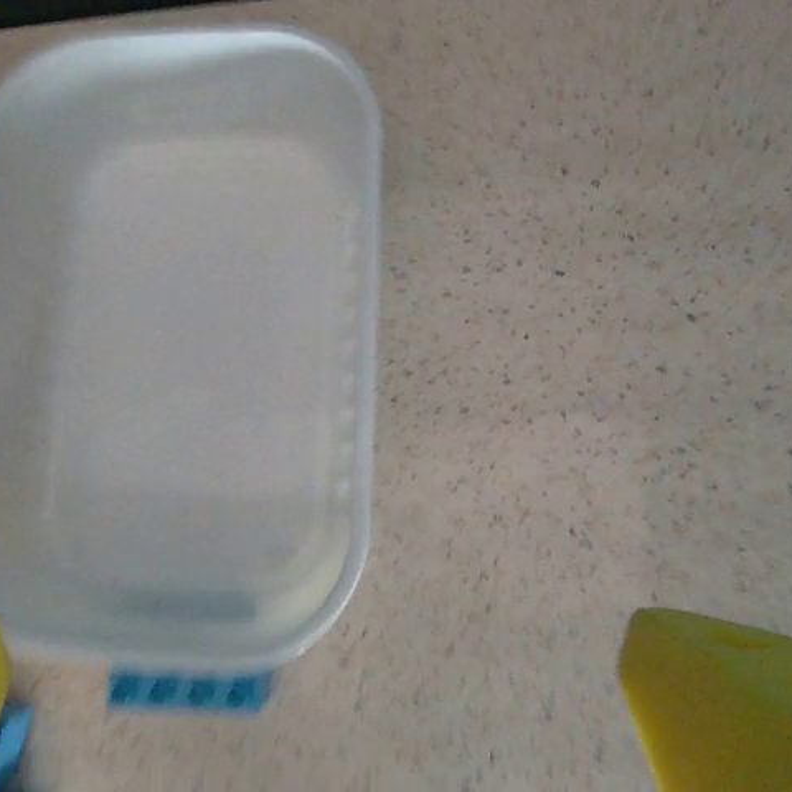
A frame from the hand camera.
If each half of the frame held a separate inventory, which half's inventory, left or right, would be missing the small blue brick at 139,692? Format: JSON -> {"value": "right"}
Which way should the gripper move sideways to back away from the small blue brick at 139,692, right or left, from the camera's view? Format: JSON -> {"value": "right"}
